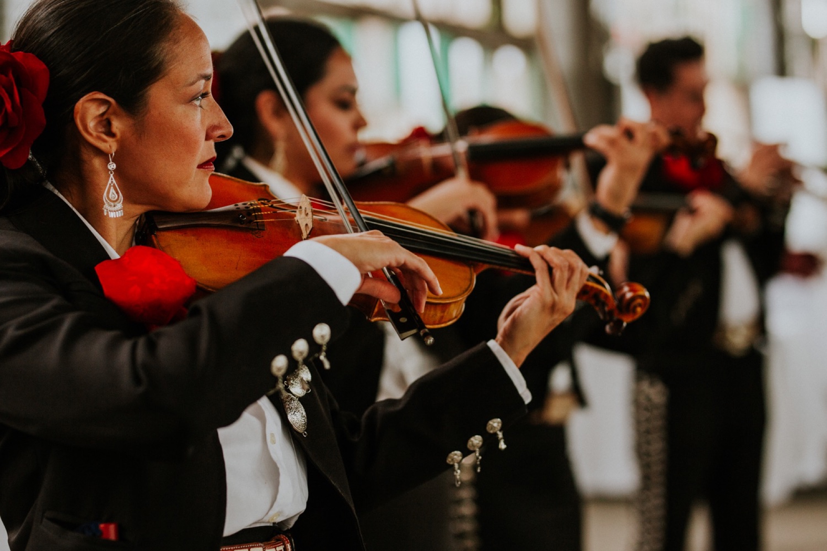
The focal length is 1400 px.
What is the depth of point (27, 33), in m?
1.34
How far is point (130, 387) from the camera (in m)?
1.18
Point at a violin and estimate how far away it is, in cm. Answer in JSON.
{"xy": [293, 223], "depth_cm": 142.4}
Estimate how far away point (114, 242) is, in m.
1.37
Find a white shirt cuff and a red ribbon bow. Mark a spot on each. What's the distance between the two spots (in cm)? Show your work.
White shirt cuff: pixel (329, 267), depth ~ 126.0 cm
Red ribbon bow: pixel (147, 285), depth ~ 126.8 cm
Offset in the image plane ~ 16.6 cm
Depth offset = 126.8 - 126.0 = 0.8 cm
Total distance = sqrt(offset in the image plane**2 + depth offset**2) = sqrt(16.6**2 + 0.8**2) = 16.6 cm
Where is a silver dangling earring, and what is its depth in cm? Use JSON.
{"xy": [112, 194], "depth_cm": 134.0}
